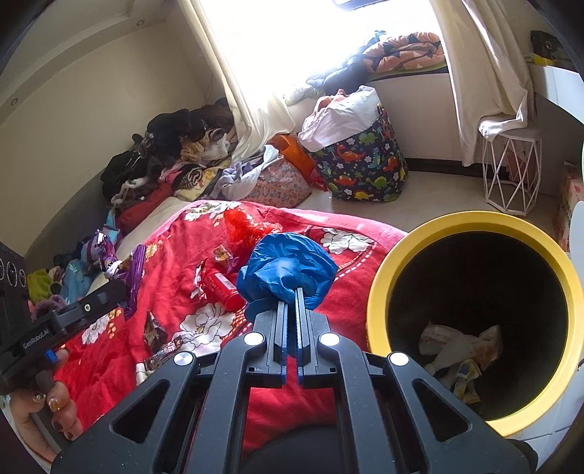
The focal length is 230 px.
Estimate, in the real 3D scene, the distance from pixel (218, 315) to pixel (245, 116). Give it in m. Looks like 1.659 meters.
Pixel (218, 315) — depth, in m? The camera is 0.302 meters from pixel (218, 315).
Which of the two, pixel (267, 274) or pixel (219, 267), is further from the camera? Pixel (219, 267) is deeper.
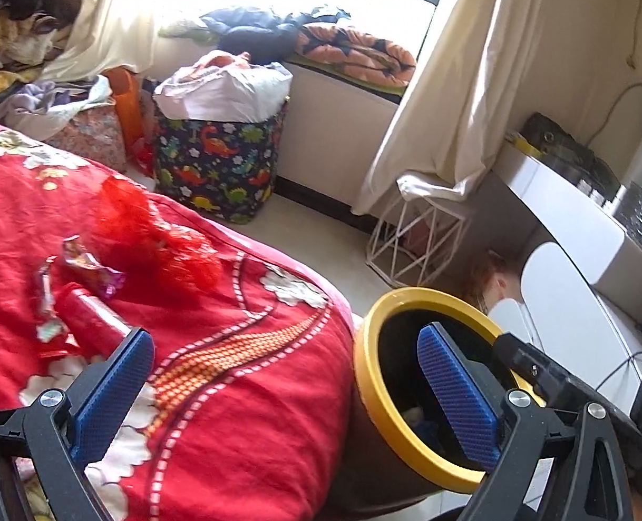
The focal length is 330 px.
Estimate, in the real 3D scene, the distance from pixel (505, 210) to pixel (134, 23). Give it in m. Looks like 1.985 meters.
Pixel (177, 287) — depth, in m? The camera is 0.260 meters from pixel (177, 287).
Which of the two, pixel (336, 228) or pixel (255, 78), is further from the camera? Pixel (336, 228) is deeper.
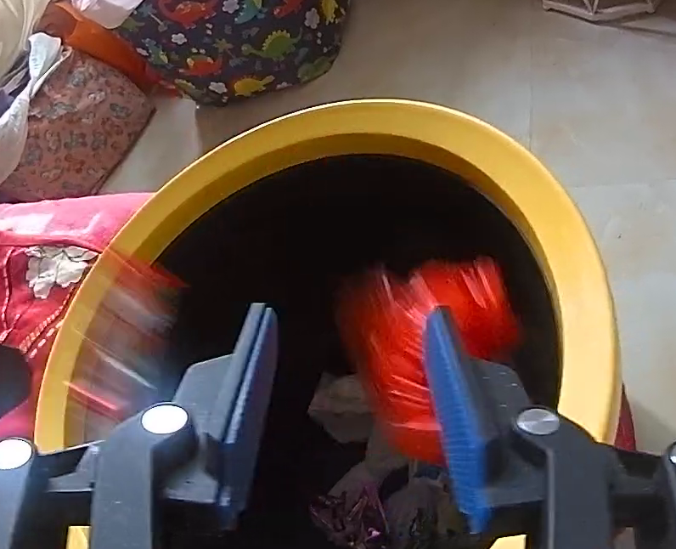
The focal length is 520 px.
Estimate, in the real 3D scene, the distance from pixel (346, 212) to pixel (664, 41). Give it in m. Looks like 0.882 meters.
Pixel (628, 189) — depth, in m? The camera is 0.695 meters from pixel (628, 189).
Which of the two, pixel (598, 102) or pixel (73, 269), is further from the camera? Pixel (598, 102) is deeper.
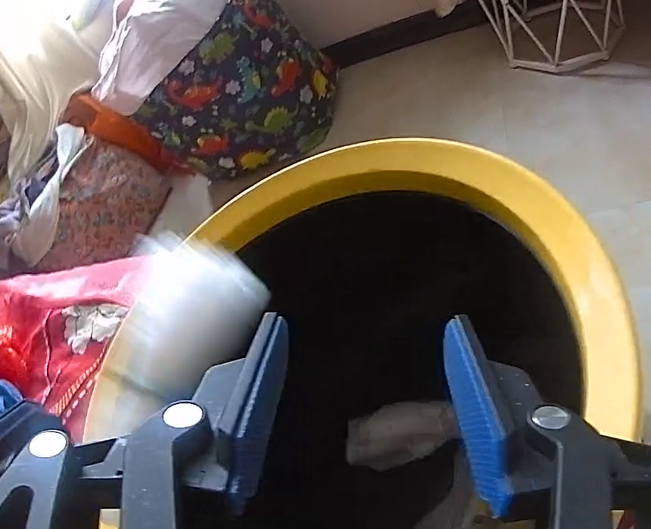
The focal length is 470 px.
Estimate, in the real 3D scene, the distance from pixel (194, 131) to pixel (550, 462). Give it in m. Looks like 1.209 meters.
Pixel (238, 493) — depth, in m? The camera is 0.072 meters from pixel (238, 493).
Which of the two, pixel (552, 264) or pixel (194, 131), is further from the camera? Pixel (194, 131) is deeper.
